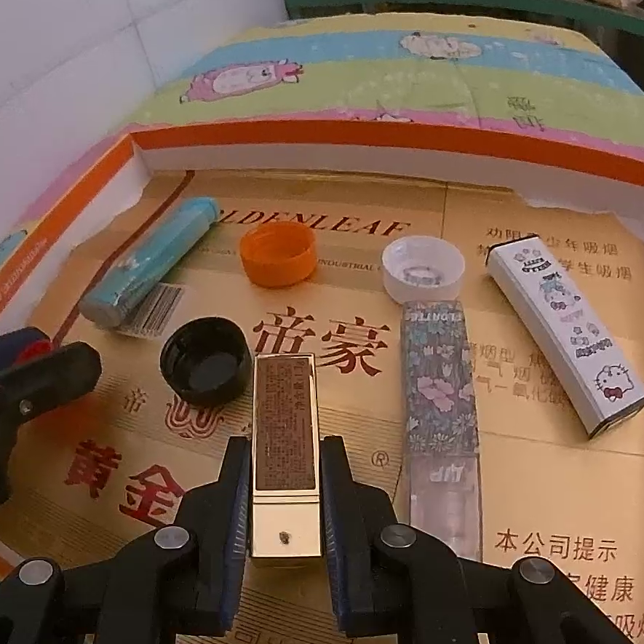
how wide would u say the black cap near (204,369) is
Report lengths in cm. 3.0cm
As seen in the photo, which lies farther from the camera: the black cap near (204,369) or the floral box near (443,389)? the black cap
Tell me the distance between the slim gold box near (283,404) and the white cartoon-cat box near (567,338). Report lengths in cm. 9.4cm
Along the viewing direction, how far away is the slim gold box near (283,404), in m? 0.123m
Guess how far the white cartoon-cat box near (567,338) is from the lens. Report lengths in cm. 12.7cm
